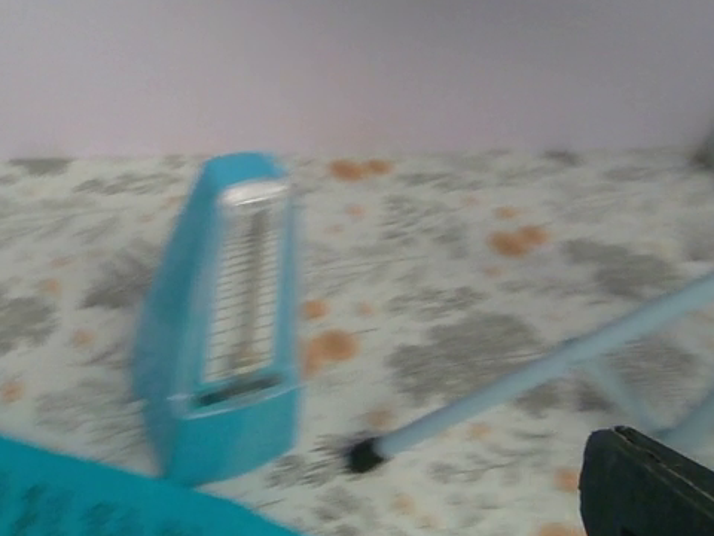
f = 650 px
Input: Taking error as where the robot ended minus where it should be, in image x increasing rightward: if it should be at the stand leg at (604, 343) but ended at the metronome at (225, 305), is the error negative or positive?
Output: negative
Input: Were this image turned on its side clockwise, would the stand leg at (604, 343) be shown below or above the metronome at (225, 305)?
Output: below
